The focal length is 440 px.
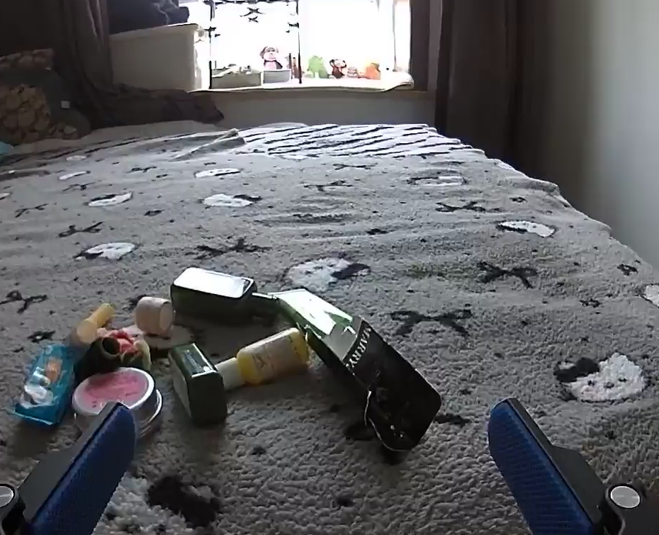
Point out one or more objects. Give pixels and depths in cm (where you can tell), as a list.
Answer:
- small yellow bottle (270, 357): 33.4 cm
- dark green box (198, 383): 28.0 cm
- blue wipes packet (46, 384): 29.1 cm
- bed (451, 244): 56.3 cm
- pink lid (115, 392)
- window sill (307, 86)

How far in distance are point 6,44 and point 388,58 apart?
1879mm

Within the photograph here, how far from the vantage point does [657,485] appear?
222mm

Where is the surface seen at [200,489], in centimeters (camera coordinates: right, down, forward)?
(-7.9, 13.7, 23.7)

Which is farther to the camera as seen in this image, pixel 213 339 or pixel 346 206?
pixel 346 206

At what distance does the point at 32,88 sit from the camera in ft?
4.502

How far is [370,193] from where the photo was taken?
0.749m

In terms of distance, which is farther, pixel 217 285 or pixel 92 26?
pixel 92 26

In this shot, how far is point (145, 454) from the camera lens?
0.255 m

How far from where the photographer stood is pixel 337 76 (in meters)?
2.378

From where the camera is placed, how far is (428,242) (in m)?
0.569

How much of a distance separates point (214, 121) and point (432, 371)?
160.8cm

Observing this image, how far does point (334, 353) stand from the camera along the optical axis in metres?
0.321

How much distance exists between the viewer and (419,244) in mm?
564

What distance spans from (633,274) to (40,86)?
6.504 feet

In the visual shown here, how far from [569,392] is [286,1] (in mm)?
2104

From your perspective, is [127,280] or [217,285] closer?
[217,285]

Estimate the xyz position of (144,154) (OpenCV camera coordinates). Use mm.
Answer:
(-498, -311, 1088)
